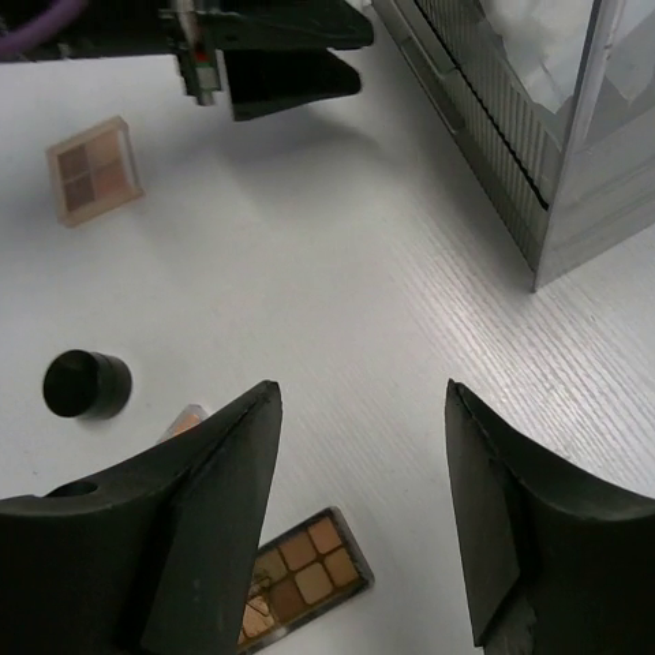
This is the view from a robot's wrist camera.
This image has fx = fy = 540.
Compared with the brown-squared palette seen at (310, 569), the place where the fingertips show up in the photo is higher.
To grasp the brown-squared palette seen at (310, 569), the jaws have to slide left.
